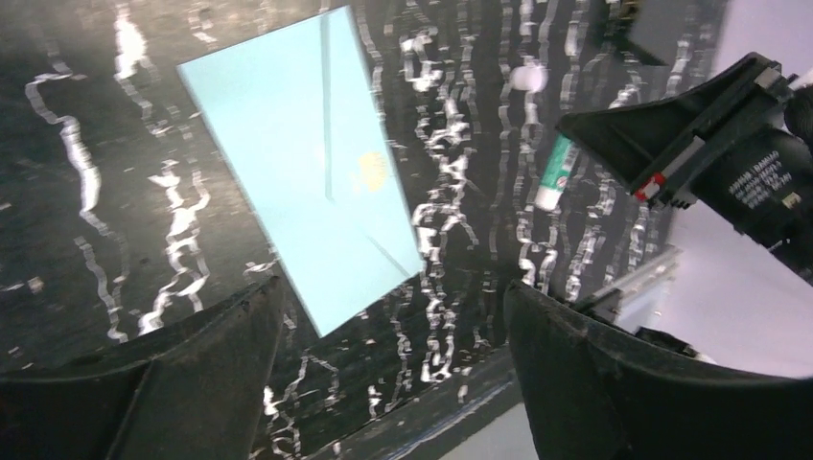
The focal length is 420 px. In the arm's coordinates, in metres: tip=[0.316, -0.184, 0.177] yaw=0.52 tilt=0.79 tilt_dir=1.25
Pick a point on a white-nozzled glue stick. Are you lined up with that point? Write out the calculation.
White-nozzled glue stick: at (563, 158)
Spot straight below the gripper: (249, 188)
Offset right in the picture ≈ 0.332 m
Offset up in the picture ≈ -0.018 m, ignoring height (the point only appears above the landing spot because of the viewpoint)
Picture right, in the arm's axes = (cos(yaw), sin(yaw)) = (cos(0.52), sin(0.52)) = (0.868, 0.497)
Picture up, in the arm's axes = (-sin(yaw), cos(yaw)) = (-0.497, 0.868)
Move = offset right × picture right + offset up × picture up = 0.332 × (0.868, 0.497) + (-0.018) × (-0.497, 0.868) = (0.297, 0.149) m
Goal = tip + move = (0.316, -0.184) + (0.297, 0.149) = (0.613, -0.035) m
Distance to move = √(0.297² + 0.149²) = 0.332 m
Lined up (within 0.02 m)? 0.332 ≥ 0.02, so no
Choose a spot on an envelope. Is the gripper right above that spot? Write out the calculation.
Envelope: at (278, 88)
Spot straight below the gripper: (249, 188)
Offset right in the picture ≈ 0.025 m
Offset up in the picture ≈ 0.060 m
Picture right, in the arm's axes = (cos(yaw), sin(yaw)) = (cos(0.52), sin(0.52)) = (0.868, 0.497)
Picture up, in the arm's axes = (-sin(yaw), cos(yaw)) = (-0.497, 0.868)
Move = offset right × picture right + offset up × picture up = 0.025 × (0.868, 0.497) + 0.060 × (-0.497, 0.868) = (-0.008, 0.065) m
Goal = tip + move = (0.316, -0.184) + (-0.008, 0.065) = (0.308, -0.119) m
Distance to move = √((-0.008)² + 0.065²) = 0.065 m
Lined up (within 0.02 m)? 0.065 ≥ 0.02, so no
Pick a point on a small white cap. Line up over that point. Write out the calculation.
Small white cap: at (545, 201)
Spot straight below the gripper: (249, 188)
Offset right in the picture ≈ 0.309 m
Offset up in the picture ≈ -0.063 m
Picture right, in the arm's axes = (cos(yaw), sin(yaw)) = (cos(0.52), sin(0.52)) = (0.868, 0.497)
Picture up, in the arm's axes = (-sin(yaw), cos(yaw)) = (-0.497, 0.868)
Move = offset right × picture right + offset up × picture up = 0.309 × (0.868, 0.497) + (-0.063) × (-0.497, 0.868) = (0.300, 0.099) m
Goal = tip + move = (0.316, -0.184) + (0.300, 0.099) = (0.616, -0.085) m
Distance to move = √(0.300² + 0.099²) = 0.316 m
Lined up already (within 0.02 m)? 0.316 ≥ 0.02, so no
